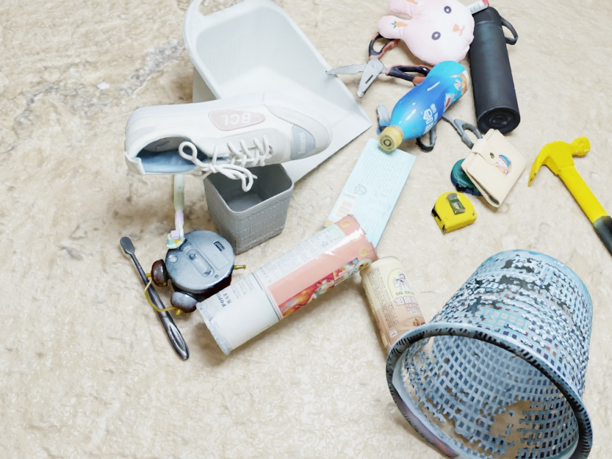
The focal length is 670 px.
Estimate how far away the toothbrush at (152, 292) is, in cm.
82.8
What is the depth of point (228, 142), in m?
0.737
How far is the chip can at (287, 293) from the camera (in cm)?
81.2
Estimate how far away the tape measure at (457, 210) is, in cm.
96.6
